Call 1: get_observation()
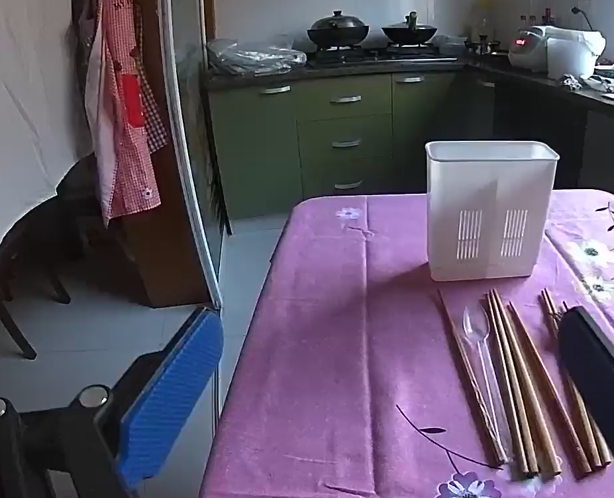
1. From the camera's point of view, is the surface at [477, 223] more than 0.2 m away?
yes
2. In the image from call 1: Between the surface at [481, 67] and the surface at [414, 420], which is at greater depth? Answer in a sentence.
From the camera's viewpoint, the farther of the surface at [481, 67] and the surface at [414, 420] is the surface at [481, 67].
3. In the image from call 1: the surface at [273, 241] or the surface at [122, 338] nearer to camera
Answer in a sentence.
Of the two, the surface at [273, 241] and the surface at [122, 338], the one nearest the camera is the surface at [122, 338].
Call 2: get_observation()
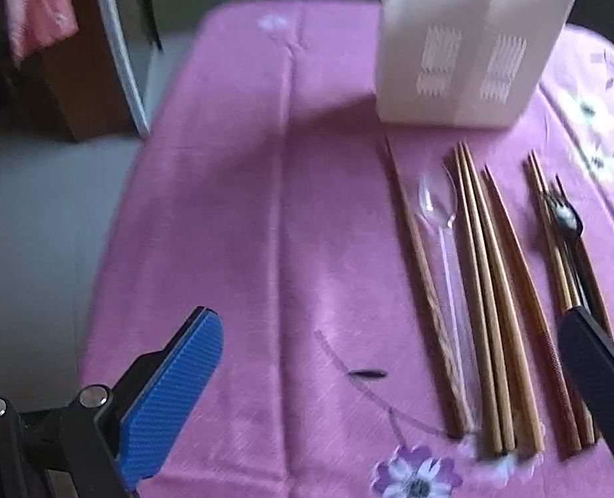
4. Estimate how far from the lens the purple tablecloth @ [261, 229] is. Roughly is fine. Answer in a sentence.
In camera coordinates, the purple tablecloth @ [261, 229] has a depth of 0.3 m.
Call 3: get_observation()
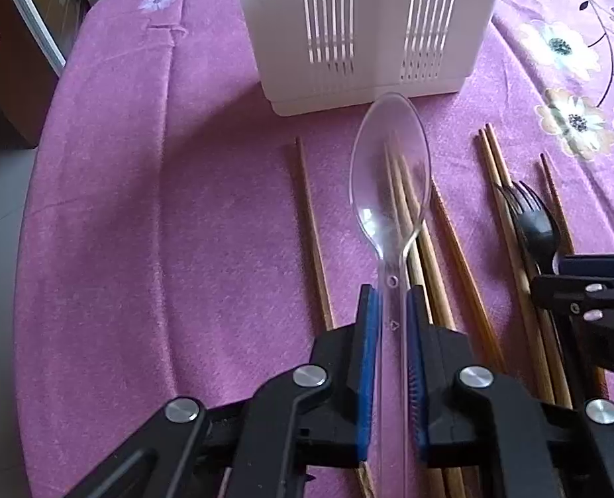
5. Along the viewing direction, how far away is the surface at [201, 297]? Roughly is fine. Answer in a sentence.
As far as I can tell, the surface at [201, 297] is 0.2 m from the camera.
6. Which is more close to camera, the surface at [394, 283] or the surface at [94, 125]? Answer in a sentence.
In the depth comparison of the surface at [394, 283] and the surface at [94, 125], the closer one is the surface at [394, 283].
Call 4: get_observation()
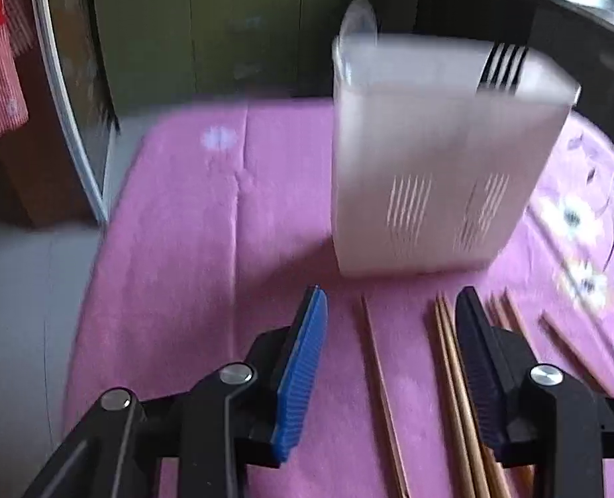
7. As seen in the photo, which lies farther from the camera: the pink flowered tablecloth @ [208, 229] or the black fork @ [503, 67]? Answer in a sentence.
Of the pink flowered tablecloth @ [208, 229] and the black fork @ [503, 67], the one sitting further away is the pink flowered tablecloth.
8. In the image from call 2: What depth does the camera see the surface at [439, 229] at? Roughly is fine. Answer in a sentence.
Seen from the camera, the surface at [439, 229] lies at a depth of 0.3 m.
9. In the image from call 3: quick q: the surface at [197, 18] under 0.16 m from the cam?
no
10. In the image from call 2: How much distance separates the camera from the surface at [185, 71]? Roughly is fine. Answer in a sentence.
In camera coordinates, the surface at [185, 71] has a depth of 0.4 m.
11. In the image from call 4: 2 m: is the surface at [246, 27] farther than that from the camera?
no
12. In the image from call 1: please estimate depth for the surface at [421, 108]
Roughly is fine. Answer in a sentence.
Along the camera's viewing axis, the surface at [421, 108] is 1.9 m out.
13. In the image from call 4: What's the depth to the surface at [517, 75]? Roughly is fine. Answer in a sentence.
Relative to the camera, the surface at [517, 75] sits at a depth of 0.2 m.
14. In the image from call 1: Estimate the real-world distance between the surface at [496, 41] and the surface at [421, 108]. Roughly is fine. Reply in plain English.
Straight-line distance, the surface at [496, 41] to the surface at [421, 108]: 0.8 m.
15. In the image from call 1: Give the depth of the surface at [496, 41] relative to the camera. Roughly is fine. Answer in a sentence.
The surface at [496, 41] has a depth from the camera of 2.1 m.
